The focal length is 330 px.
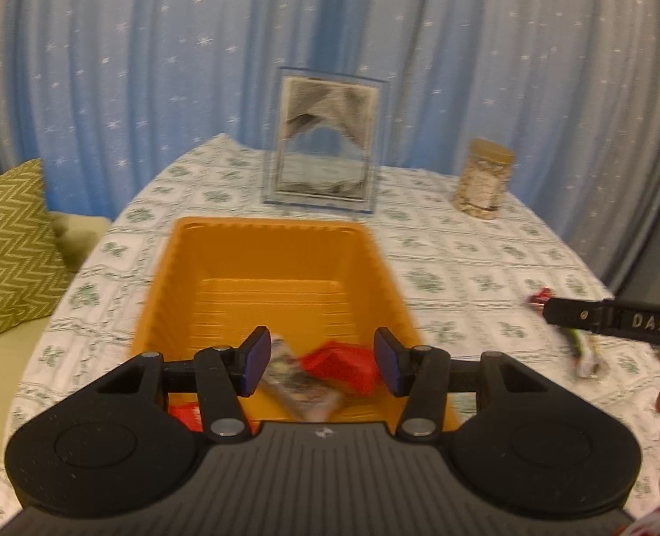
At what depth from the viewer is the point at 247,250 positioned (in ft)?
1.14

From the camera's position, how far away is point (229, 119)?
70.5 cm

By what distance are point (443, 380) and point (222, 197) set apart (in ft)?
1.61

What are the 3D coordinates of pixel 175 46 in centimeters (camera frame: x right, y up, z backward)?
(-36.5, 52.0, -57.8)

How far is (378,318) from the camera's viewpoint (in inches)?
11.34

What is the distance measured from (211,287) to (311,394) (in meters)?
0.17

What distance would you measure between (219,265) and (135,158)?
0.64 m

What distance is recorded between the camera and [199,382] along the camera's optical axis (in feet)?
0.26

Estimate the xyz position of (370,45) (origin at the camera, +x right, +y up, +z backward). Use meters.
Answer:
(0.091, 0.483, -0.589)

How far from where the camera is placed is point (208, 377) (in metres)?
0.08

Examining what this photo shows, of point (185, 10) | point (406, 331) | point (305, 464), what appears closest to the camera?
point (305, 464)

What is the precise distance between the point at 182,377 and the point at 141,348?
0.14 m

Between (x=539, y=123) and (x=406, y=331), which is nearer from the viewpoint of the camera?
(x=406, y=331)

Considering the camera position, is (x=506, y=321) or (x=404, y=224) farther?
(x=404, y=224)

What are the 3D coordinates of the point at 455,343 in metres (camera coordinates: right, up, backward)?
(0.135, -0.082, -0.328)

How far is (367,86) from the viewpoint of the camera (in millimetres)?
451

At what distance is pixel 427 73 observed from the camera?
65.0cm

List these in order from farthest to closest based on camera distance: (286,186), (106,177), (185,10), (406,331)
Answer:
1. (106,177)
2. (185,10)
3. (286,186)
4. (406,331)

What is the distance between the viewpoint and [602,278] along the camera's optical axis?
3.526 ft

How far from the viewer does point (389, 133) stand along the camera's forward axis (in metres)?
0.74

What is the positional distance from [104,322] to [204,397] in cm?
28.2

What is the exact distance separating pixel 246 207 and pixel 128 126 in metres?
0.51

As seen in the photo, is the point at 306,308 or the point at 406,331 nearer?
the point at 406,331
